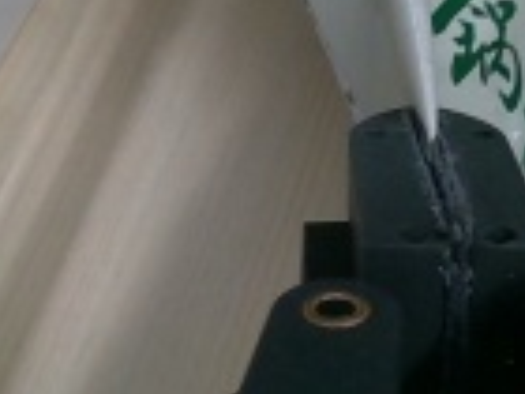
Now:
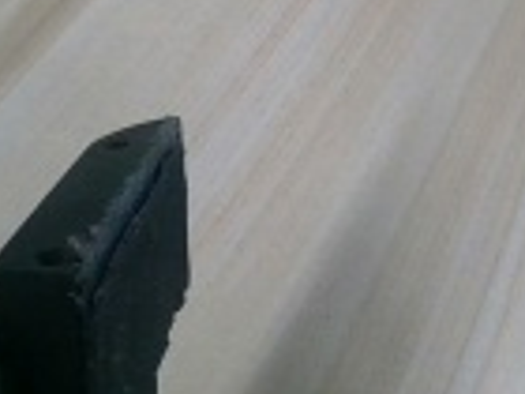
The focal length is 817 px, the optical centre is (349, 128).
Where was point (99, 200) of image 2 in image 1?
on the gripper
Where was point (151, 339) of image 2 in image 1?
on the gripper
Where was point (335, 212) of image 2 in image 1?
out of view
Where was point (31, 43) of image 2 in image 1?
out of view
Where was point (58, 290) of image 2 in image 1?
on the gripper
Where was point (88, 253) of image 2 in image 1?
on the gripper
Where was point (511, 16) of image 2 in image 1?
out of view
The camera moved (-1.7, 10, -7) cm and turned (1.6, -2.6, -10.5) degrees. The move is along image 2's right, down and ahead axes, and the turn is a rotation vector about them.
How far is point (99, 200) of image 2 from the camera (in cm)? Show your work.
In image 1: it moves with the camera, so can't triangulate
Depth ≈ 7.9 cm
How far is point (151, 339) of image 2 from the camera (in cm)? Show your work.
In image 1: it moves with the camera, so can't triangulate
Depth ≈ 8.4 cm
